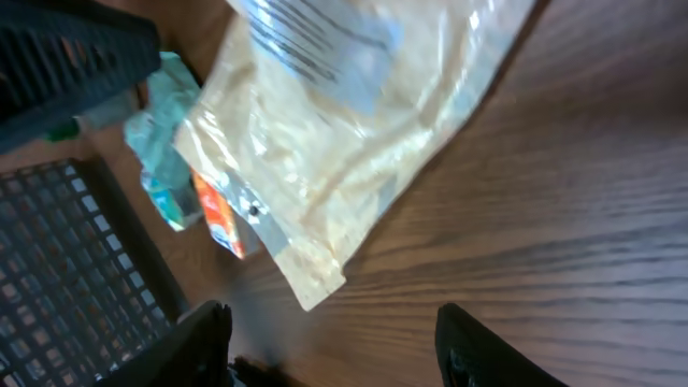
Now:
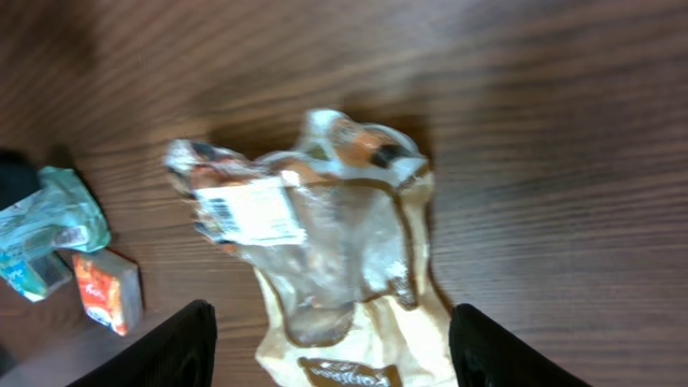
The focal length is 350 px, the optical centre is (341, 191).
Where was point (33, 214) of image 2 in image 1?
[157, 118]
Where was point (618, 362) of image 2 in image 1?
out of view
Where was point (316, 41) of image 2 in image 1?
out of view
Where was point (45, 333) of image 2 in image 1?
[199, 276]
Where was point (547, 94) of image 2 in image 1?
out of view
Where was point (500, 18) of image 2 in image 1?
out of view
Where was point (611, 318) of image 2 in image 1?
out of view
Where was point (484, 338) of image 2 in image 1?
on the gripper
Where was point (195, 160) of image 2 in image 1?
out of view
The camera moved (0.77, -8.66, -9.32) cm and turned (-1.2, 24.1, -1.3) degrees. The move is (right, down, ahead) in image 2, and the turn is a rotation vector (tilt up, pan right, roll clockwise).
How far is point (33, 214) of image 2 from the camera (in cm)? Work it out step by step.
Match in image 1: (157, 118)
Lens distortion: small
Corrected for the turn = (157, 118) rotated by (1.2, -24.1, 1.3) degrees = (-104, 69)
Shift in y = 69 − 214 = -145 px
Pixels from centre = 69 − 191 = -122 px
Depth = (focal length × move down − pixels from centre × move ahead) / shift = (350 × (-8.66) − (-122) × (-9.32)) / (-145) = (-3031 − 1137.04) / (-145) = -4168.04 / (-145) = 28.7 cm
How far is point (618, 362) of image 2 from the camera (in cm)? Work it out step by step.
Match in image 1: out of view, so can't triangulate
Estimated depth ≈ 18.7 cm
